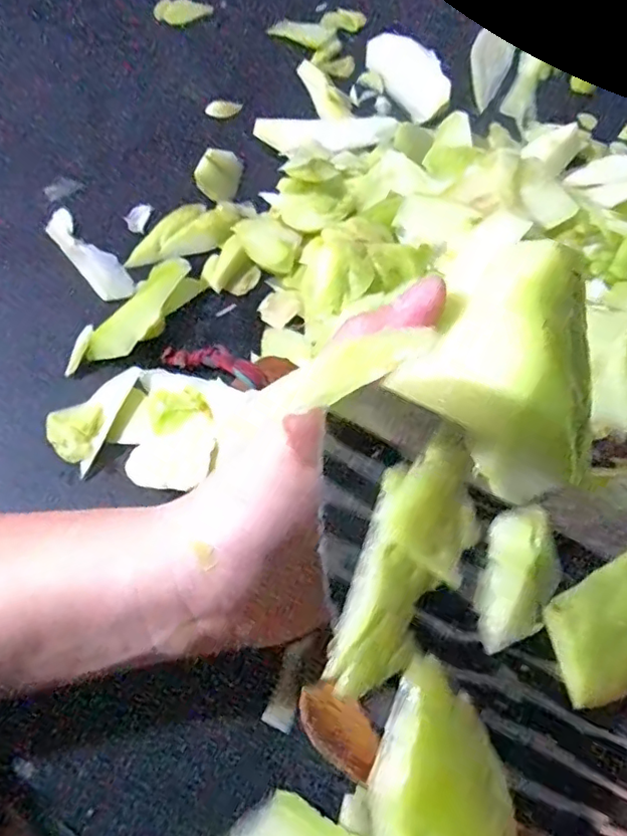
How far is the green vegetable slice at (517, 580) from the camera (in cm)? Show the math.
Edges: (531, 505), (500, 652)
True size ≈ 3.4 cm
Apparent size = √((531 - 500)² + (652 - 505)²) = 150 px
Focal length ≈ 590 px
Depth = focal length · true size / apparent size = 590 · 3.4 / 150 = 13.4 cm
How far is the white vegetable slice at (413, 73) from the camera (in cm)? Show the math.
Edges: (379, 34), (440, 111)
True size ≈ 7.6 cm
Apparent size = √((440 - 379)² + (111 - 34)²) = 98 px
Depth = focal length · true size / apparent size = 590 · 7.6 / 98 = 45.8 cm
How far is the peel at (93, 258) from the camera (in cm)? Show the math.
Edges: (54, 212), (125, 298)
True size ≈ 6.8 cm
Apparent size = √((125 - 54)² + (298 - 212)²) = 112 px
Depth = focal length · true size / apparent size = 590 · 6.8 / 112 = 35.8 cm
